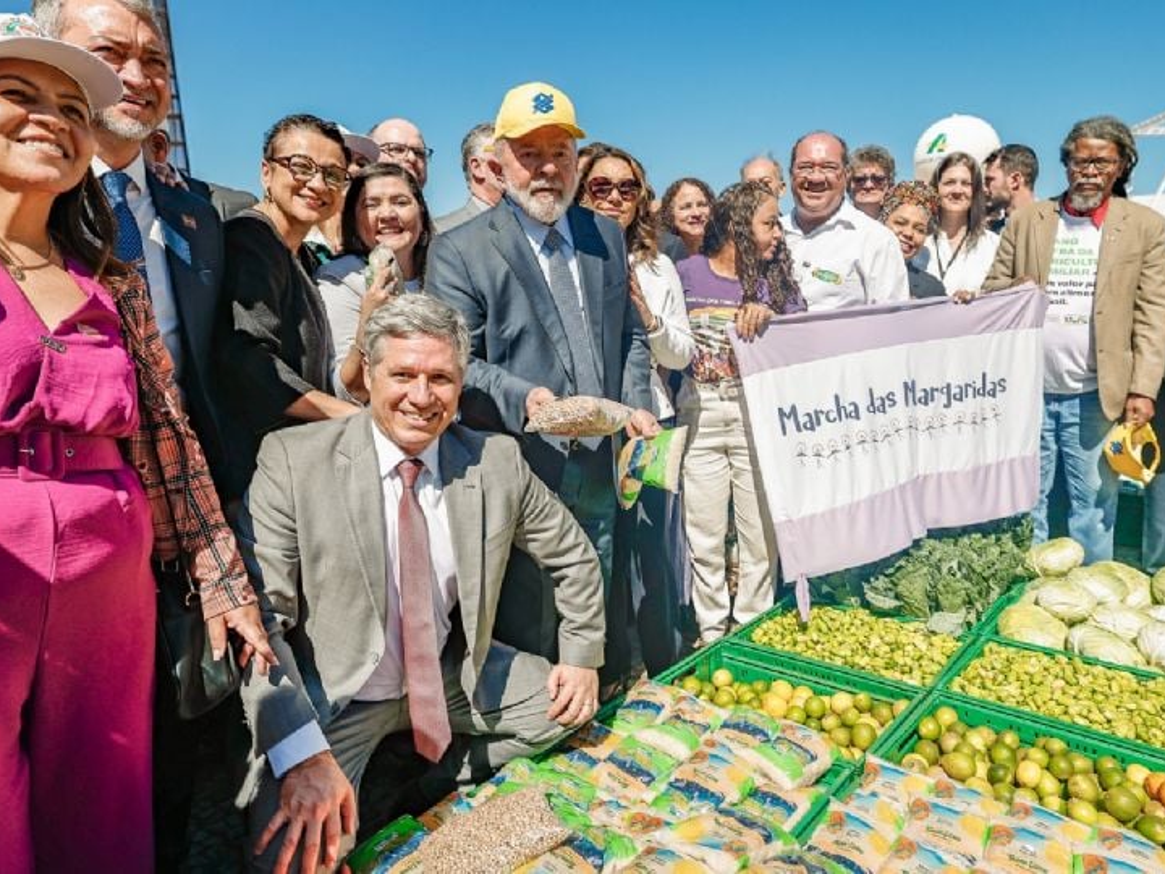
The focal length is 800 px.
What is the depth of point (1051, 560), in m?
5.023
